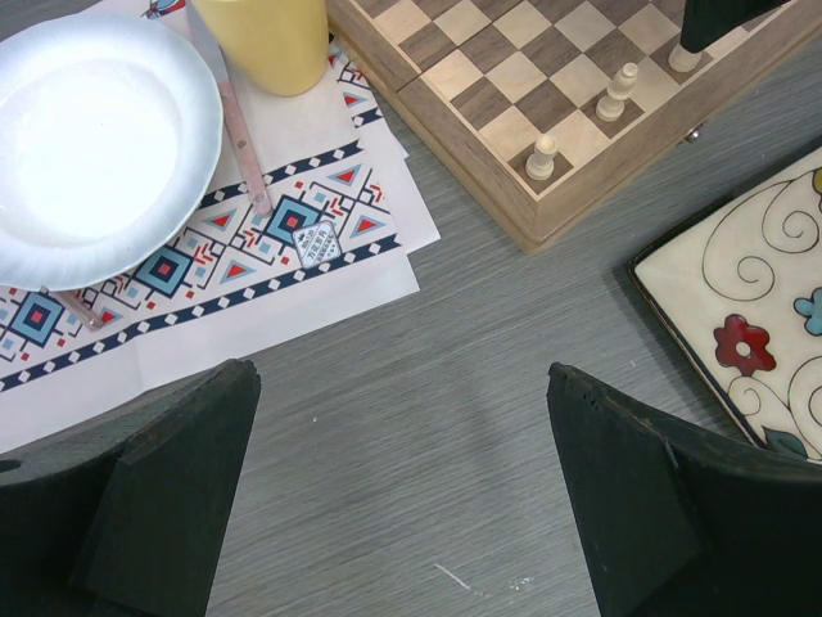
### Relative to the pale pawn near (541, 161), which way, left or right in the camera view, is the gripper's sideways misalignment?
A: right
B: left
B

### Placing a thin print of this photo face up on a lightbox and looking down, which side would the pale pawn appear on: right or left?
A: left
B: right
B

